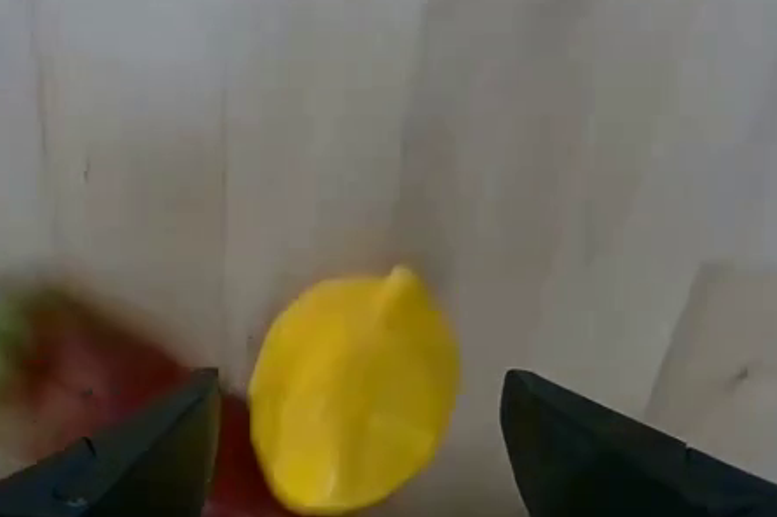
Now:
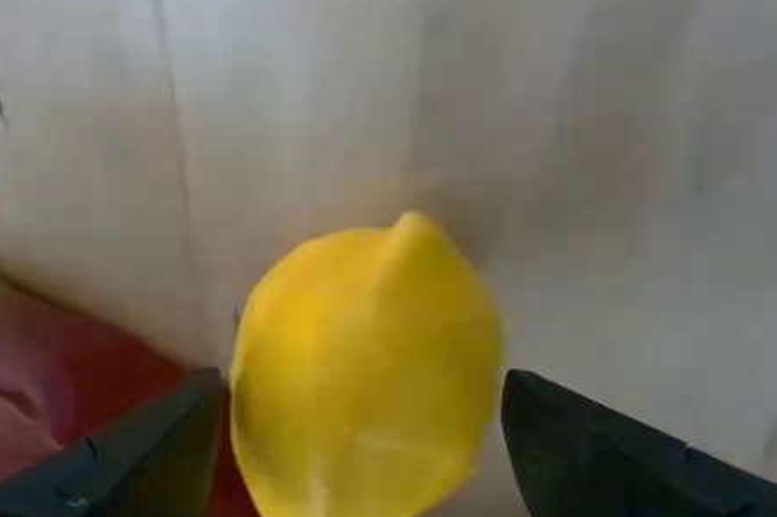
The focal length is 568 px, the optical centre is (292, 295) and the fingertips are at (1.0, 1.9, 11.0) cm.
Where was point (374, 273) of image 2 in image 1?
[374, 312]
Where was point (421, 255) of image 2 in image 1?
[407, 299]
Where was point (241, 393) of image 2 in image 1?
[261, 397]
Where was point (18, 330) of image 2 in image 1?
[88, 344]
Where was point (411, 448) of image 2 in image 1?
[401, 429]
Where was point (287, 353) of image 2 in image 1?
[306, 370]
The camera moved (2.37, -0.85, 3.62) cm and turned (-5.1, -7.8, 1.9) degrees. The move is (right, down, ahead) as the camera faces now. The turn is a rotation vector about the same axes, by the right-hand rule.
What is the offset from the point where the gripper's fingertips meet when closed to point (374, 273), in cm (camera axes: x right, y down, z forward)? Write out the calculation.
Same point in image 1: (374, 312)
Lens distortion: small
Without the rotation = (374, 312) rotated by (5.1, 7.8, -1.9) degrees = (455, 257)
Disparity in x = 455 - 374 = 81 px
Pixels from centre = 455 - 292 = 163 px
Depth = (focal length * move right - pixels from centre * move ahead) / disparity = (568 * 2.37 - 163 * 3.62) / 81 = (1346.16 - 590.06) / 81 = 756.1 / 81 = 9.3 cm
Right of the camera = (x - centre x) * depth / focal length = (374 - 292) * 9.3 / 568 = 1.3 cm
Down from the camera = (y - centre y) * depth / focal length = (273 - 295) * 9.3 / 568 = -0.4 cm
From the fingertips = (right, down, depth) - fingertips = (1.3, -0.4, 9.3) - (1.0, 1.9, 11.0) = (0.3, -2.3, -1.7) cm
If I closed now, would that point be between the fingertips? no
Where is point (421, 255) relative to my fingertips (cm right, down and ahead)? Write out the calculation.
Same point in image 1: (407, 299)
Lens distortion: small
Without the rotation = (407, 299) rotated by (5.1, 7.8, -1.9) degrees = (490, 242)
Disparity in x = 490 - 421 = 69 px
Pixels from centre = 490 - 292 = 198 px
Depth = (focal length * move right - pixels from centre * move ahead) / disparity = (568 * 2.37 - 198 * 3.62) / 69 = (1346.16 - 716.76) / 69 = 629.4 / 69 = 9.1 cm
Right of the camera = (x - centre x) * depth / focal length = (421 - 292) * 9.1 / 568 = 2.1 cm
Down from the camera = (y - centre y) * depth / focal length = (255 - 295) * 9.1 / 568 = -0.6 cm
From the fingertips = (right, down, depth) - fingertips = (2.1, -0.6, 9.1) - (1.0, 1.9, 11.0) = (1.1, -2.5, -1.9) cm
If I closed now, would that point be between the fingertips? no
